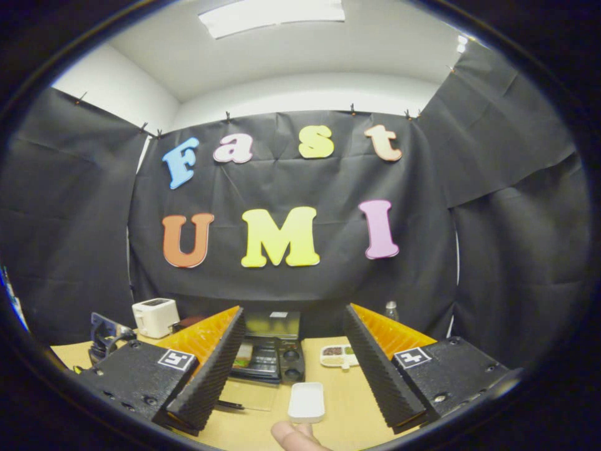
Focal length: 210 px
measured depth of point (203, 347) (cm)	7.7
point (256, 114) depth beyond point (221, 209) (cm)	16.5
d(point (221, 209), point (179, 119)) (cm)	156.4
